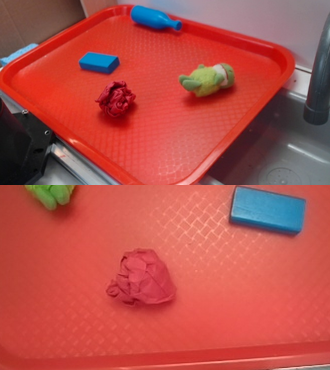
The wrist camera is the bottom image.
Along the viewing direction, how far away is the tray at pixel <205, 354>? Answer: 26.7 centimeters
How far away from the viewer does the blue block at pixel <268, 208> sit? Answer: 26.9 centimeters
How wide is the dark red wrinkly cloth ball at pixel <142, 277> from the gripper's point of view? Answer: 4.1 centimeters
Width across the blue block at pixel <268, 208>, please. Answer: 3.1 centimeters
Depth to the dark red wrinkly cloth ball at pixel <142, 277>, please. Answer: 23.8 centimeters
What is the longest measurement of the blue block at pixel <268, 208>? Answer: 6.0 centimeters
